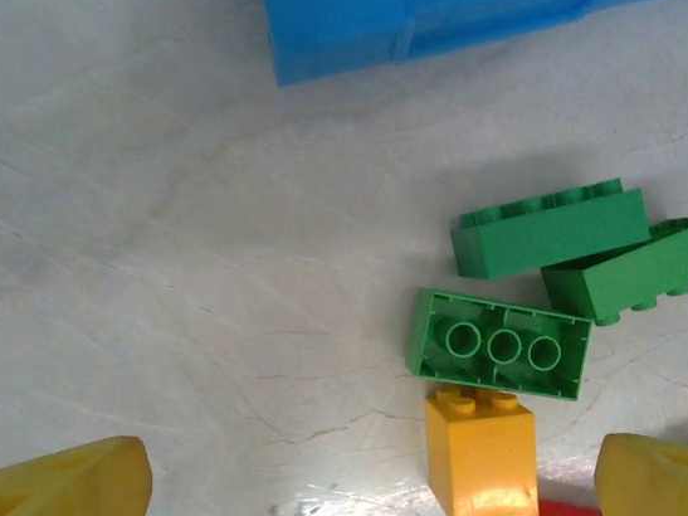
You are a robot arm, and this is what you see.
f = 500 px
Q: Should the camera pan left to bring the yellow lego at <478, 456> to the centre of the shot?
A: No.
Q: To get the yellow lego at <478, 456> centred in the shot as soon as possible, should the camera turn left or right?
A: Right.
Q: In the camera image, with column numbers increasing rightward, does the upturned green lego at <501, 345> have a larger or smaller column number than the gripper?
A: Larger.
